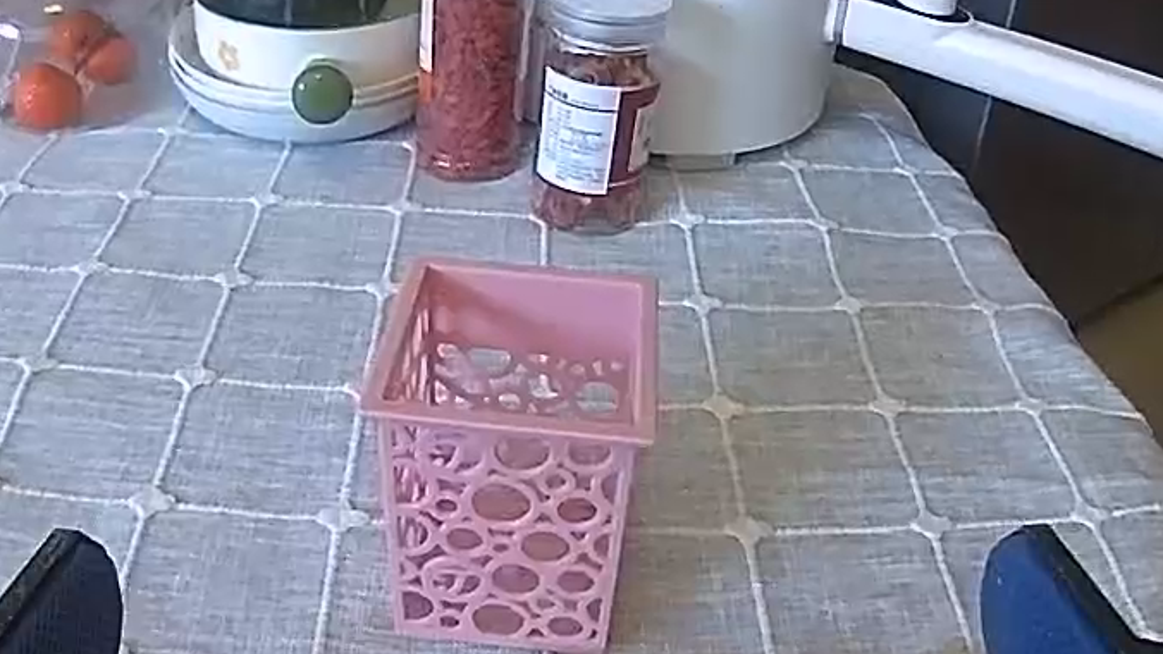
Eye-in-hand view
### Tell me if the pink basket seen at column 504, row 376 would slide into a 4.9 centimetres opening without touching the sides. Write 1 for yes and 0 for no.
0

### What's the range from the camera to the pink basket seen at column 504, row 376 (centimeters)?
approximately 34.1 centimetres

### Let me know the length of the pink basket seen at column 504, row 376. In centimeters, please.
approximately 11.9 centimetres

